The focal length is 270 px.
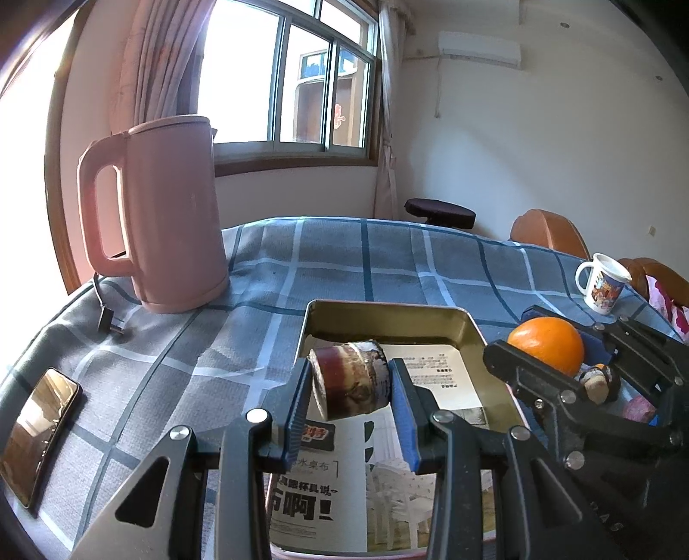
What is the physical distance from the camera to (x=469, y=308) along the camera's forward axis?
314 mm

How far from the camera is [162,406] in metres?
0.159

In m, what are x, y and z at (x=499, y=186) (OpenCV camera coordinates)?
(1.425, -1.031, 2.025)

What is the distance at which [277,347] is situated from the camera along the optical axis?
0.788 feet

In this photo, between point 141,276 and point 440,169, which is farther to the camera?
point 440,169

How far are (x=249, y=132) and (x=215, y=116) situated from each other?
24.2 cm

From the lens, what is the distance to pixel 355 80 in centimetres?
170.7

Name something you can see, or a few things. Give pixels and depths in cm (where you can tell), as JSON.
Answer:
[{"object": "paper-lined metal tray", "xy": [387, 312], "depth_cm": 23.7}, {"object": "small brown fruit", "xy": [599, 383]}]

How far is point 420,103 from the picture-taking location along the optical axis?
6.623 feet

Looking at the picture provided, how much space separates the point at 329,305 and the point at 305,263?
0.155 m

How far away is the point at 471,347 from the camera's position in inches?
8.49

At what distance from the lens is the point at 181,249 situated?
0.844 ft

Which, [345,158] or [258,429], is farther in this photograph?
[345,158]

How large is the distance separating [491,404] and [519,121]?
2647 mm

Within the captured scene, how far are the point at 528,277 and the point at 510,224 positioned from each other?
221.6 centimetres

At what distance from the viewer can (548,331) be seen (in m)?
0.091

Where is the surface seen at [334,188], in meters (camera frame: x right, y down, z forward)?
(-0.090, -0.785, 1.806)

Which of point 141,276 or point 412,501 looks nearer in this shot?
point 412,501
